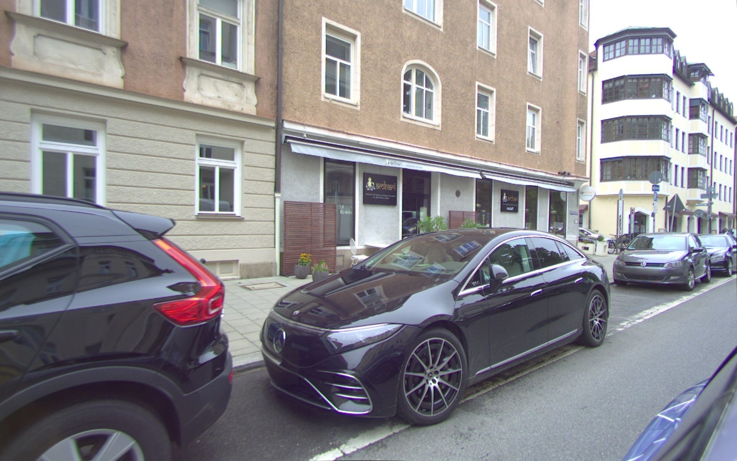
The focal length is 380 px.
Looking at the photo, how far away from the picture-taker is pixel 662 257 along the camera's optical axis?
9.48m

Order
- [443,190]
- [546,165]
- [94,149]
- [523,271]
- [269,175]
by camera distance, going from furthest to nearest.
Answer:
[546,165] > [443,190] > [269,175] > [94,149] > [523,271]

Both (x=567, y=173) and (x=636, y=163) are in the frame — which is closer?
(x=567, y=173)

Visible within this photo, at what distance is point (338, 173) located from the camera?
1409 centimetres

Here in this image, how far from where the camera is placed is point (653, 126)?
3055cm

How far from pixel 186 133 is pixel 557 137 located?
17296 millimetres

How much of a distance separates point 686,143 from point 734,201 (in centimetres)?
2093

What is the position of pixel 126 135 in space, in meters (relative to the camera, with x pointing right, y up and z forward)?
(-4.72, 1.74, 7.61)

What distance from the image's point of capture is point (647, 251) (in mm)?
9795

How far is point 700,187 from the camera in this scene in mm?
36035

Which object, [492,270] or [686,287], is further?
[686,287]

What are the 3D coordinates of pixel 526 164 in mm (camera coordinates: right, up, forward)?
(7326, 2637, 17113)

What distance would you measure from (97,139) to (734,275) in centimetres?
1832

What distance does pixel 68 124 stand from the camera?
23.8 ft

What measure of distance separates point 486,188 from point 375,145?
21.3 ft

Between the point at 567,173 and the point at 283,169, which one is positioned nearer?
the point at 283,169

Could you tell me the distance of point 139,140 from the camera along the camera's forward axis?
7737 mm

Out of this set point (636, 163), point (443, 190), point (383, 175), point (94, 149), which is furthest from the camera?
point (636, 163)

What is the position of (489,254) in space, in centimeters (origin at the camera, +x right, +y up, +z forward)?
(125, -27, 379)

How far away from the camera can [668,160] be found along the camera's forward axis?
3102 centimetres

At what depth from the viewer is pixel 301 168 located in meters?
10.1

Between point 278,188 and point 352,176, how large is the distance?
2.65 metres

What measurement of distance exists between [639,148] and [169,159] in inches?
1380
